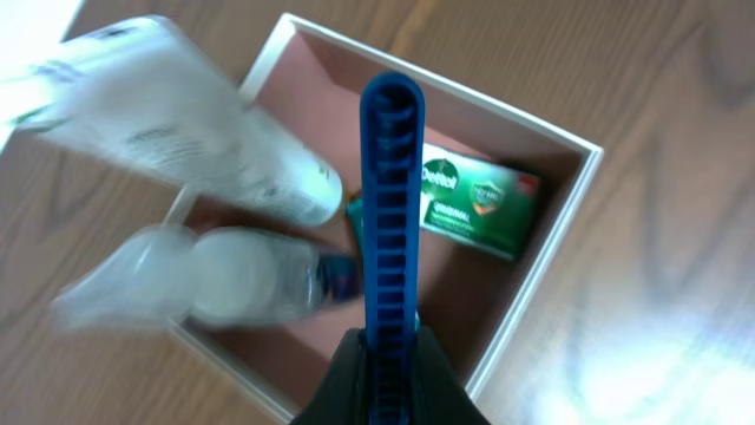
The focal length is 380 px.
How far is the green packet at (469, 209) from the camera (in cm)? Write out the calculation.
Real size ≈ 5.4 cm
Edges: (460, 242), (484, 161)
Size in pixels = √((484 − 460)² + (242 − 161)²) = 84 px
Depth = focal length × real size ÷ size in pixels = 380 × 5.4 ÷ 84 = 24.4 cm
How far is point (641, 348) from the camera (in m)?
0.24
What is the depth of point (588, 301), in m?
0.25
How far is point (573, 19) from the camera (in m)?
0.28
